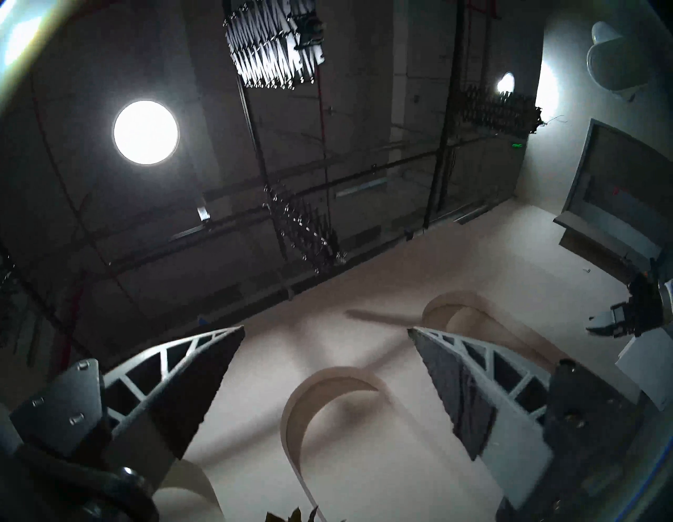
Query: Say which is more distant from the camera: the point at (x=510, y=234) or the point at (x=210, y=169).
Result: point at (x=510, y=234)
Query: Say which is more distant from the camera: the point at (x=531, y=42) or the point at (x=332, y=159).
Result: point at (x=531, y=42)
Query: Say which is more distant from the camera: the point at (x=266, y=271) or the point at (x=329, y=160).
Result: point at (x=266, y=271)
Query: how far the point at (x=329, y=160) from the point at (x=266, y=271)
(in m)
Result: 1.41
